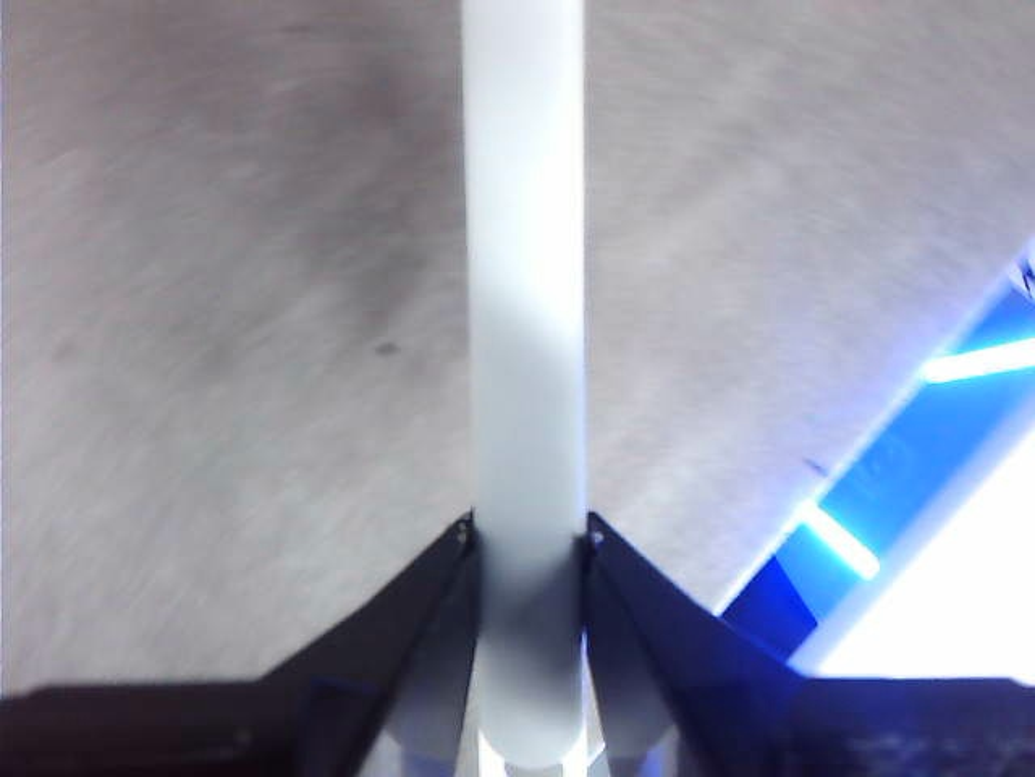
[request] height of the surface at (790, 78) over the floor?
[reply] 0.0 centimetres
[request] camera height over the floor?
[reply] 26.0 centimetres
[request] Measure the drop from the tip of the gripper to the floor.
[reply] 12.8 centimetres
